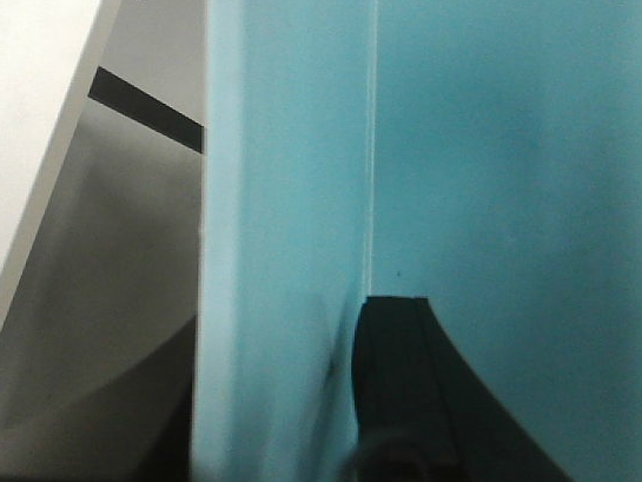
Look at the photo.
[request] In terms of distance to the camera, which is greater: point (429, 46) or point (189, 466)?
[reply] Point (429, 46)
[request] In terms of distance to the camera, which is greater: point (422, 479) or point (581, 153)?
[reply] Point (581, 153)
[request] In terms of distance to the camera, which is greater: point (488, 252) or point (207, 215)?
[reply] Point (488, 252)
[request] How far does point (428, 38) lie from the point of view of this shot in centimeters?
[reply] 18.9 centimeters
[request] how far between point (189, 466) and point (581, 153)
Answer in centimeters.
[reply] 15.3 centimeters
